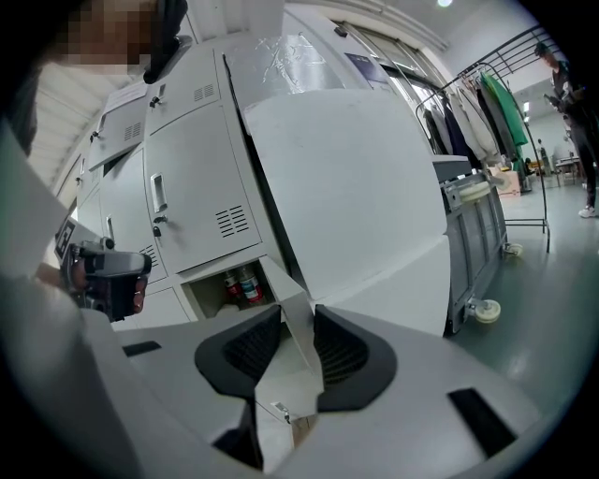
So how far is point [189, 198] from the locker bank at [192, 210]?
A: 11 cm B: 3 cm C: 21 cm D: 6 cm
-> B
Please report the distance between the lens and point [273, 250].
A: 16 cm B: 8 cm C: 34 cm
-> C
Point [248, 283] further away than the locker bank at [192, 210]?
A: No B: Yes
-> B
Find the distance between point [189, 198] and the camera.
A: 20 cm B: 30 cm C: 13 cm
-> B
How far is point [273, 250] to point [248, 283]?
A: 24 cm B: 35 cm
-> A
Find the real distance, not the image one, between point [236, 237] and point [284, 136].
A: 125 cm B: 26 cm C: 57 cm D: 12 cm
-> B
